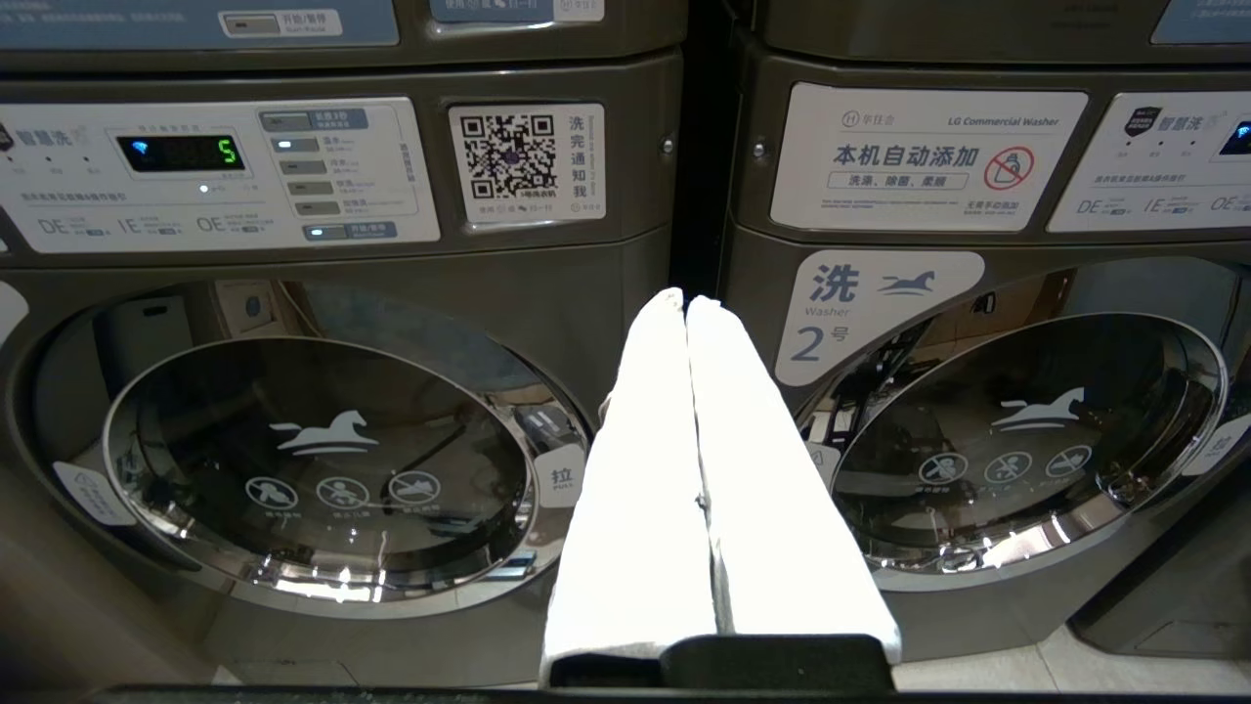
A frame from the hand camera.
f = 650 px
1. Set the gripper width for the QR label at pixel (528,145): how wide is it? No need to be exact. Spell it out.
Ten centimetres.
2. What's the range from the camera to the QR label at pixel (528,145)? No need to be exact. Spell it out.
Forty-four centimetres.
